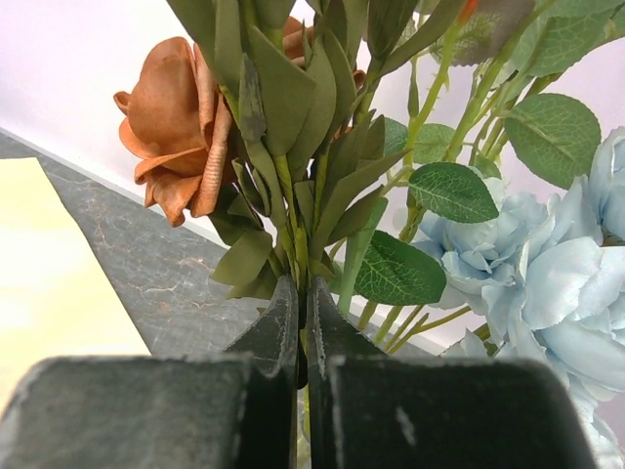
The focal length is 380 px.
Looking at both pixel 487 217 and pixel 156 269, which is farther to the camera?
pixel 156 269

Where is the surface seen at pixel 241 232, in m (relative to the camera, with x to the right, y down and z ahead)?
(-0.024, -0.001, 0.132)

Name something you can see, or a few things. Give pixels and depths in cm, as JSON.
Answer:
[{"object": "flowers", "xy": [293, 147], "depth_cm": 11.2}]

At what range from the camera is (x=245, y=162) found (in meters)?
0.12

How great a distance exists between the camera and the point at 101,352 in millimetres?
427

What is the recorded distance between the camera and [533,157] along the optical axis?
5.85 inches

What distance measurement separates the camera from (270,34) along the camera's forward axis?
9.7 centimetres

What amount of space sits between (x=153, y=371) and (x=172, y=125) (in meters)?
0.09

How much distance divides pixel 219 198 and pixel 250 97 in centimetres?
3.6

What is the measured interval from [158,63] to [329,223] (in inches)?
2.71

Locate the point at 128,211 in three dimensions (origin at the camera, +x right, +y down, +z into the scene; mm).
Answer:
(-287, -38, 599)

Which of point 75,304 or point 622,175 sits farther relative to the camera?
point 75,304

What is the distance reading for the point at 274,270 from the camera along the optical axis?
0.445 feet

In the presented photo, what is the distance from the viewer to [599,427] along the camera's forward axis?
12.5cm

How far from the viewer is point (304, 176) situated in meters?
0.12

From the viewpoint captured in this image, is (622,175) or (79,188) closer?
(622,175)

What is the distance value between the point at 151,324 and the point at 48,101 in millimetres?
426

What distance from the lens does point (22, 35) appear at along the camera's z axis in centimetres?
56.2
